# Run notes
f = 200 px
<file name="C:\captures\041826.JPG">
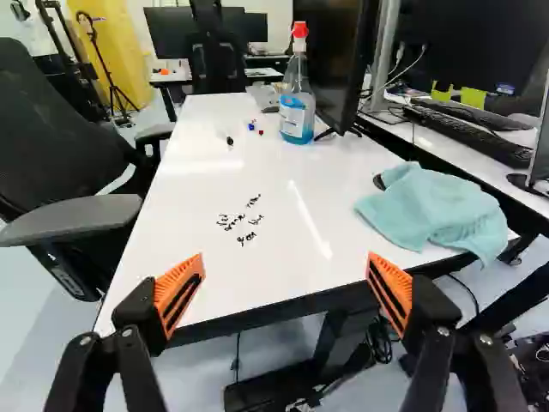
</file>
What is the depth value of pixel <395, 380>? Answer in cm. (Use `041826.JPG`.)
About 78.6 cm.
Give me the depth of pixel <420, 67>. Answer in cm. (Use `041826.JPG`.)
About 66.4 cm.
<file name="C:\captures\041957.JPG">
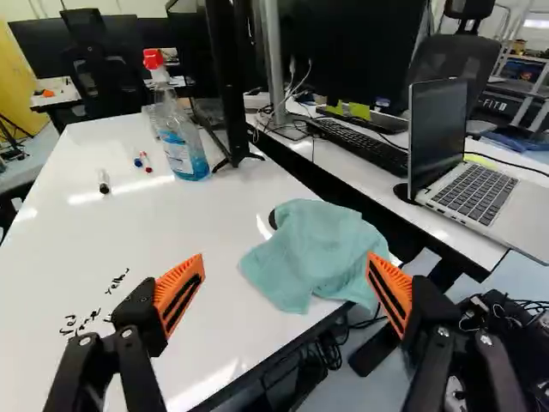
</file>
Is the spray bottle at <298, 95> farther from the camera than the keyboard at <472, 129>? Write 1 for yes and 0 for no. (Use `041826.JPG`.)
0
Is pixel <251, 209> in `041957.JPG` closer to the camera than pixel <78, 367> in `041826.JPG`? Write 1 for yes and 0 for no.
0
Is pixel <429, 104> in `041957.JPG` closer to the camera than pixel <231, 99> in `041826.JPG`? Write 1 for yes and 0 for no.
1
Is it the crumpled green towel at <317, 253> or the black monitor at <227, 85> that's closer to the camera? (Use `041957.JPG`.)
The crumpled green towel.
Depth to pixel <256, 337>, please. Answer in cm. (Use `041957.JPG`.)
About 24.9 cm.
